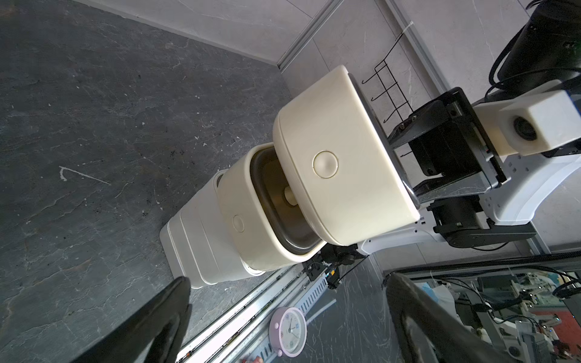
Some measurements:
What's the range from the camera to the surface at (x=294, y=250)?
18.0 centimeters
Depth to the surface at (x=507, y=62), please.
20.5 centimeters
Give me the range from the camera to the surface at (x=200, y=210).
26.2 centimeters
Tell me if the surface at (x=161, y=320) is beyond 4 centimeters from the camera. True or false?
true
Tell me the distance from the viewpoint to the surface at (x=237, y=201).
18.9 centimeters
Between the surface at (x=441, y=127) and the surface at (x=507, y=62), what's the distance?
8.8 centimeters
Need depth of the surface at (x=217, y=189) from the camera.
23.1 centimeters
